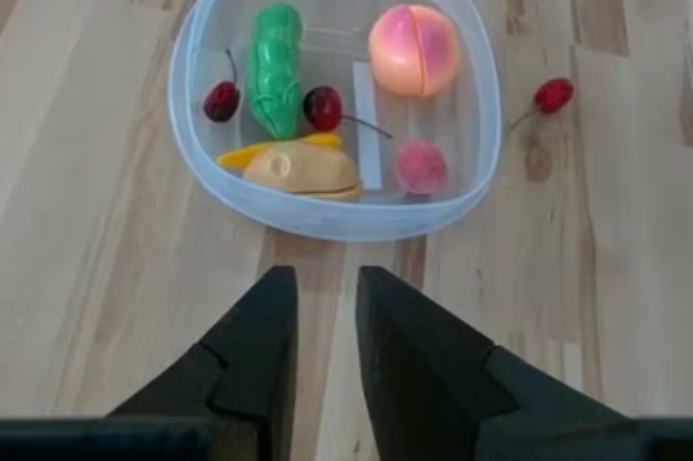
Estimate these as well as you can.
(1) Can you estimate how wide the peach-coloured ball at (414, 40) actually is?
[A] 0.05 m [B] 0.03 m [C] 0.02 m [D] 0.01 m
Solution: A
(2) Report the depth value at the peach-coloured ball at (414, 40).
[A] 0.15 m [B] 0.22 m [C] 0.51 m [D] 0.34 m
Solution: D
